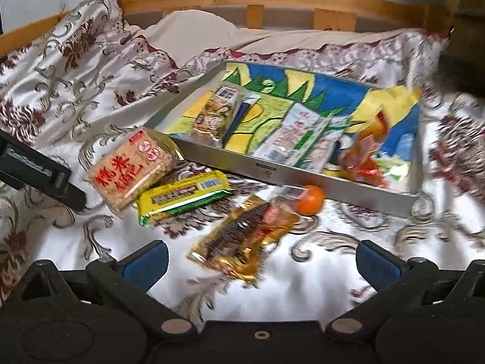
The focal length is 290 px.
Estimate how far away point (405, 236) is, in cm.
25.1
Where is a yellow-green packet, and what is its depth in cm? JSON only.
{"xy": [185, 198], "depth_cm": 30.2}
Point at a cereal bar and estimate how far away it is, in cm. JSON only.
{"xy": [216, 114], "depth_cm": 37.5}
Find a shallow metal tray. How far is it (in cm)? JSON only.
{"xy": [298, 177], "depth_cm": 31.1}
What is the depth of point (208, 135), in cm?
35.5
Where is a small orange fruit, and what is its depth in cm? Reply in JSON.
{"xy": [311, 199], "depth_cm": 29.0}
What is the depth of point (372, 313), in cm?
6.1
